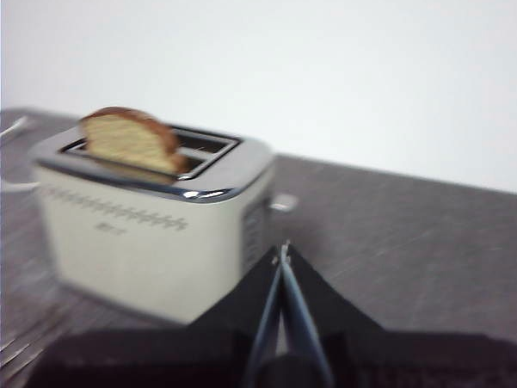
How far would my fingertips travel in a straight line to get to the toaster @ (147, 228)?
Around 28.4 centimeters.
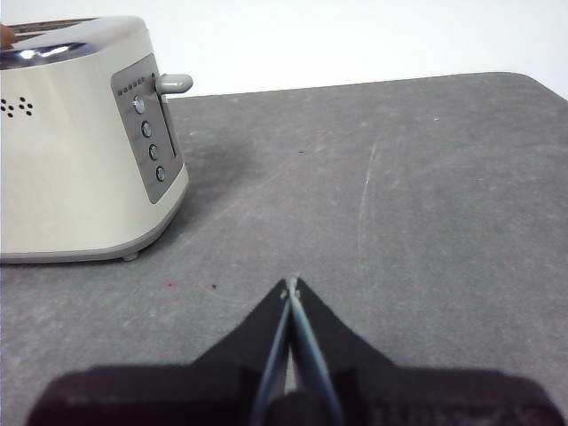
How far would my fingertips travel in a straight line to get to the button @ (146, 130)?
Around 26.4 centimeters.
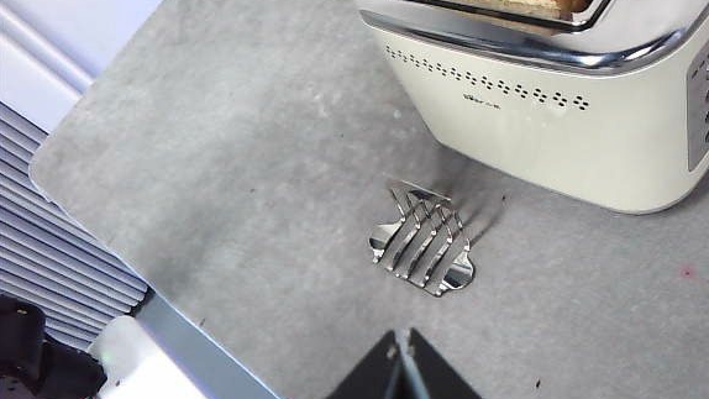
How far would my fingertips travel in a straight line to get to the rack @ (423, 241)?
Around 38.7 centimeters.
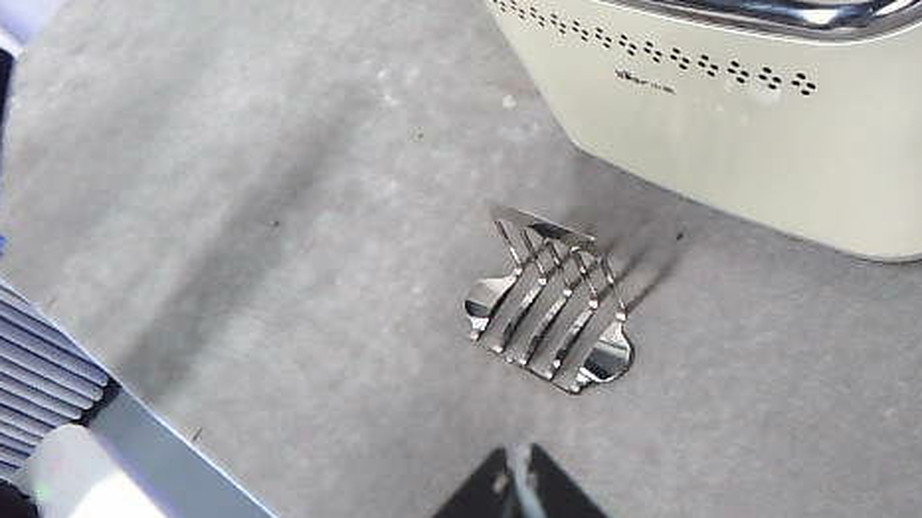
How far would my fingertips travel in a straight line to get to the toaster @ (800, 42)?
Around 23.9 centimeters.
